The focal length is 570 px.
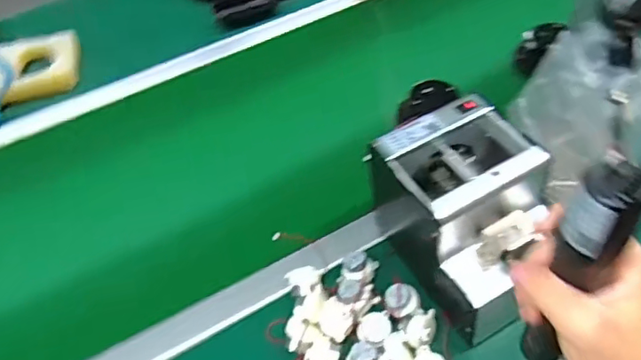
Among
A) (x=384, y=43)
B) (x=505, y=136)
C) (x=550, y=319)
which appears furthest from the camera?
(x=384, y=43)

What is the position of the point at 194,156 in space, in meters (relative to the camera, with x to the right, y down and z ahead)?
(-0.212, -0.041, 0.983)

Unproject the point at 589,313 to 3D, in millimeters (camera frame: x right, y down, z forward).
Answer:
(160, 80, 332)

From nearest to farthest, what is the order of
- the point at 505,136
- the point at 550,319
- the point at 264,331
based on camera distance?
the point at 550,319, the point at 505,136, the point at 264,331

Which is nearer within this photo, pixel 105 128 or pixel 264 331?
pixel 264 331

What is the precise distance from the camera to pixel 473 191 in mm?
481

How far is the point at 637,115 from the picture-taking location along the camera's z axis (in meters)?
0.55

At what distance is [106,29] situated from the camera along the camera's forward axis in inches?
40.52

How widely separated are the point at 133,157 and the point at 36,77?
0.611 ft

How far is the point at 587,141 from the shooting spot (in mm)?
604

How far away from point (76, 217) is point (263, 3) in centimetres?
46.6

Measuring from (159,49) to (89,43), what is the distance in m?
0.12

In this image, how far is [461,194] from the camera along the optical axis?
1.580ft

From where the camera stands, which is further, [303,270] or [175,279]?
[175,279]

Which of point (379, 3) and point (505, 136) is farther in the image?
point (379, 3)

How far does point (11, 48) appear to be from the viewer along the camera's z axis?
0.93 meters

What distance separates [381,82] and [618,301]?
750 millimetres

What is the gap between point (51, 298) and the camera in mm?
938

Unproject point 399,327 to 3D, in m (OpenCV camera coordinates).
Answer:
(0.076, 0.141, 0.545)

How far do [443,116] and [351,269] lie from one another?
0.18 meters

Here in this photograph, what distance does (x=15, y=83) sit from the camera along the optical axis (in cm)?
87.3

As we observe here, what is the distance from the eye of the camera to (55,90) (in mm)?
910

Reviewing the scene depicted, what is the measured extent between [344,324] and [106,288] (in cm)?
56.1
